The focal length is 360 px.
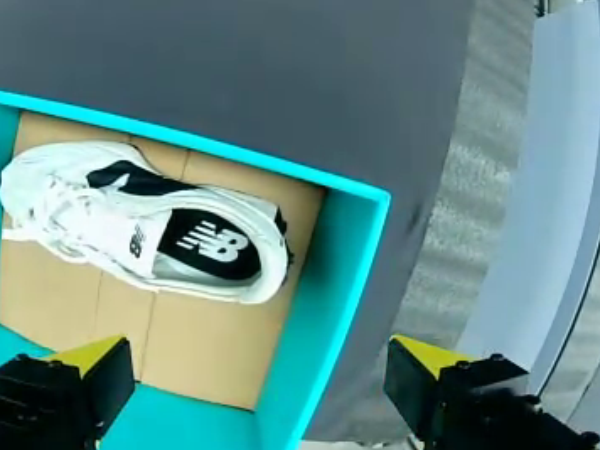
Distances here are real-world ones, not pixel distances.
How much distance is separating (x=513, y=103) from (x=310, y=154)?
0.30 m

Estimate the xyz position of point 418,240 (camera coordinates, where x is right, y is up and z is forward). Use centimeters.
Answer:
(14.0, -1.9, 40.4)

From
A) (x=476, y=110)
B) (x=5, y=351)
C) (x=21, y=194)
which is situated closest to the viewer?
(x=21, y=194)

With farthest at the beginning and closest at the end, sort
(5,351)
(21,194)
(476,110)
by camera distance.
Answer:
(476,110) → (5,351) → (21,194)

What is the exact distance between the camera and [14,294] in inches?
12.70

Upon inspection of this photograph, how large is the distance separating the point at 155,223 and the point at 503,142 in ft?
1.40

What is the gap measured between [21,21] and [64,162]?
8.72 inches

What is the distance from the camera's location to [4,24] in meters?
0.27

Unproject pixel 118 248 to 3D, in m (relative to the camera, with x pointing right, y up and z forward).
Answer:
(-0.133, -0.019, 0.238)

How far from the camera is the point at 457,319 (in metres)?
0.44

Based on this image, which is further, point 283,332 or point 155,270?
point 283,332

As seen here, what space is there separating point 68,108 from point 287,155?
220 millimetres

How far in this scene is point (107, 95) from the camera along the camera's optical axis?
0.31 m

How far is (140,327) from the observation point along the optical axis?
357 mm

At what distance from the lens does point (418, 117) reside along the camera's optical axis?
1.242 ft

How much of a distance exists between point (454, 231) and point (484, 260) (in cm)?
7.3

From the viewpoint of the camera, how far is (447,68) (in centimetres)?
37.6

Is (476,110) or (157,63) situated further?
(476,110)

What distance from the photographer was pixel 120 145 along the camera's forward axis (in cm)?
30.4

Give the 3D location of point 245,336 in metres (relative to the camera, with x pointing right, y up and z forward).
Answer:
(-0.059, -0.125, 0.381)

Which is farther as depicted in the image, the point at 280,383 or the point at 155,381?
the point at 155,381

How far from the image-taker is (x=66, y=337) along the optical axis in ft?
1.12

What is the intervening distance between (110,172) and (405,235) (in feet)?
1.03
